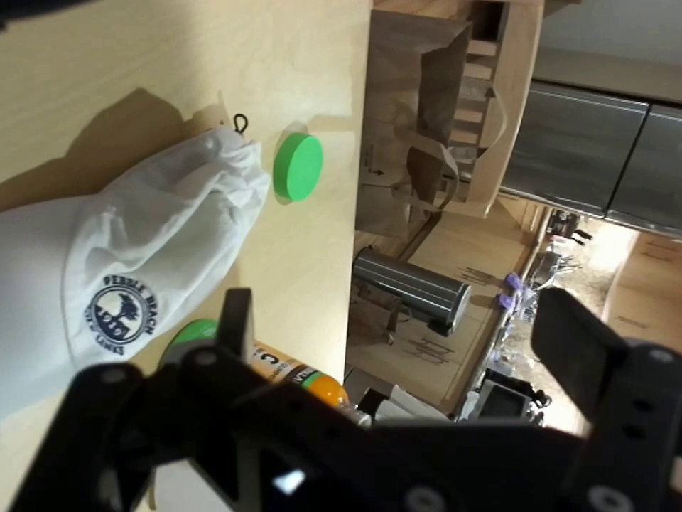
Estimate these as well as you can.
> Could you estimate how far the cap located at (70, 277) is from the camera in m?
0.27
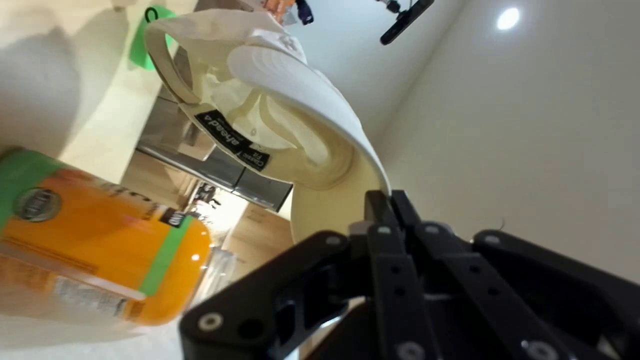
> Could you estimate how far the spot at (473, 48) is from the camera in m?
3.15
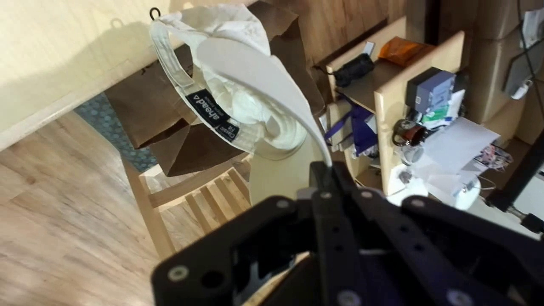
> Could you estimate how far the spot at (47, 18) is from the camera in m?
0.35
